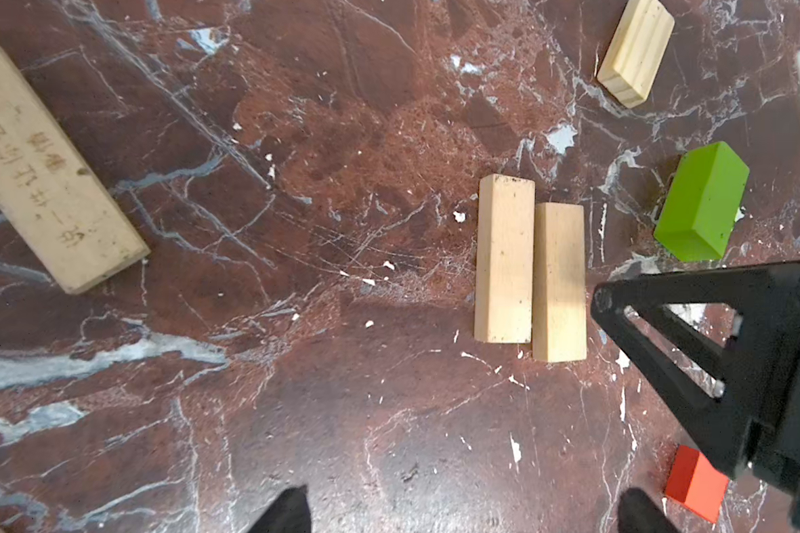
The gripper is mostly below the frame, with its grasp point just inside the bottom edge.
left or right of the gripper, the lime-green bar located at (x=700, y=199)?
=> Right
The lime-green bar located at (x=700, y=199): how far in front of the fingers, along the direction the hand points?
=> 0.188 meters
